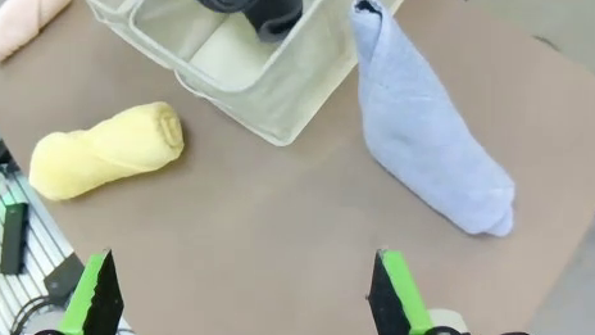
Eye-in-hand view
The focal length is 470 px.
Q: I'd like to know the width of the yellow roll at pixel (139, 141). In metres, please. Roughly is fine. Digits only.
A: 0.08
Q: Tell me the distance from the camera to the yellow roll at pixel (139, 141). In metres, please. Roughly is fine. Digits only.
A: 0.56
